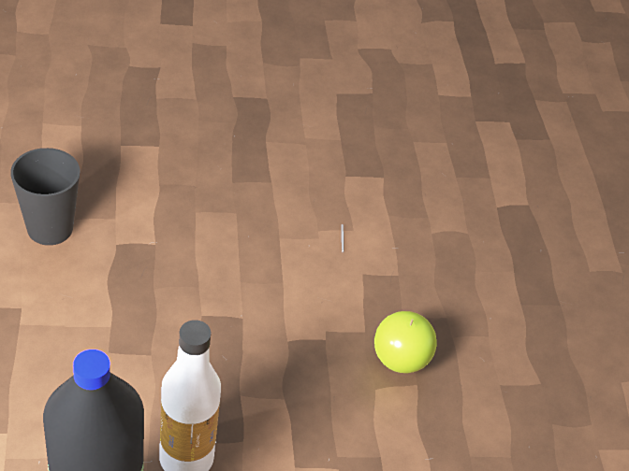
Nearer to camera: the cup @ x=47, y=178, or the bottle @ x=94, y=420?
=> The bottle.
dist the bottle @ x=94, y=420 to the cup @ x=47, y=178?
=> 53 cm.
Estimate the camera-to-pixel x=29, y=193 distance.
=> 134 cm.
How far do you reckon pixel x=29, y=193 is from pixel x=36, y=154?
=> 7 cm.
